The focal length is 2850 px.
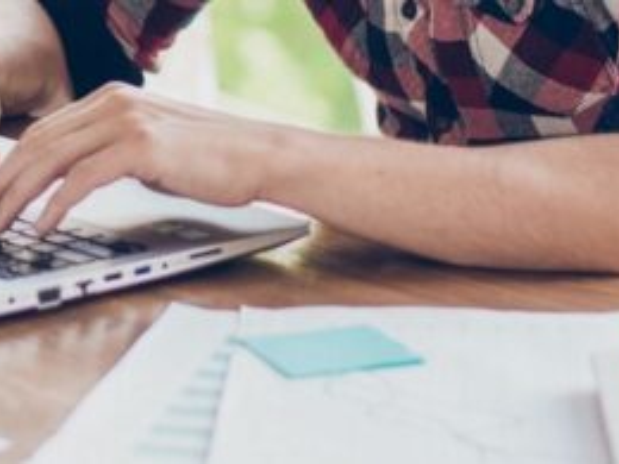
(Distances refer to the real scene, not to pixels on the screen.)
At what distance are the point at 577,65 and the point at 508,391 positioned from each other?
0.51m

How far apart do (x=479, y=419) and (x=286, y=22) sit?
2270mm

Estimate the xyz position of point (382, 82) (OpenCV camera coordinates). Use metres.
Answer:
(0.05, -0.10, 1.93)

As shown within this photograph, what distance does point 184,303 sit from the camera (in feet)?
4.54

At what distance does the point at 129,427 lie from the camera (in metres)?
1.18

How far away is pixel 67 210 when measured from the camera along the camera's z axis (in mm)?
1460

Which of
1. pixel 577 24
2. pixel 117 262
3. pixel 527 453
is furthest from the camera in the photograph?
pixel 577 24

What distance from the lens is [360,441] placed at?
3.82 feet

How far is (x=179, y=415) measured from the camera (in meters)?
1.20

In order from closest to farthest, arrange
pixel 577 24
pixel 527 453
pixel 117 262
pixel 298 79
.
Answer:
pixel 527 453 < pixel 117 262 < pixel 577 24 < pixel 298 79

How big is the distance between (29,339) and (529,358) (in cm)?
23

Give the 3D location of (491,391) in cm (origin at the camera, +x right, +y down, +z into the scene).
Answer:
(8, 7, 124)

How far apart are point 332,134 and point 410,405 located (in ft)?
1.04

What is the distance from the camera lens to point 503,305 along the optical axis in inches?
55.5

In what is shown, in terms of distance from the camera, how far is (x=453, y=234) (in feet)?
4.83

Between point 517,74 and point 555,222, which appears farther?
point 517,74

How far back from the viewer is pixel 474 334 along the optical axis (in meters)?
1.34

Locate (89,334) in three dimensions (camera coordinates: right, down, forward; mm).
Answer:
(-102, 48, 1322)

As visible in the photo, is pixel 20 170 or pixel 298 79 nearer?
pixel 20 170

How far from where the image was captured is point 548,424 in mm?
1198

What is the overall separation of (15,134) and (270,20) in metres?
1.66

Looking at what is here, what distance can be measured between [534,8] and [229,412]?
0.58m

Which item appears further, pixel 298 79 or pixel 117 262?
pixel 298 79
